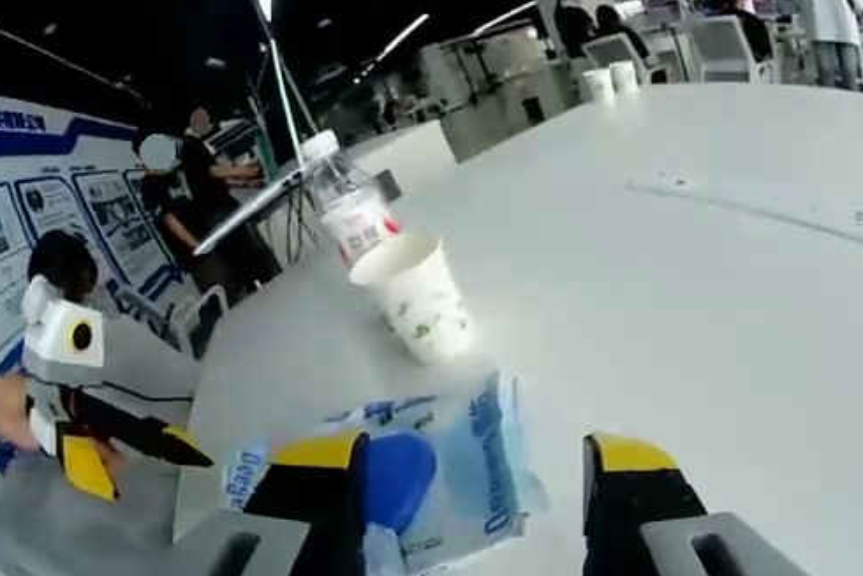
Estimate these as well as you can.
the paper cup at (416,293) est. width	0.052 m
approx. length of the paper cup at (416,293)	0.101 m
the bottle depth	0.277 m
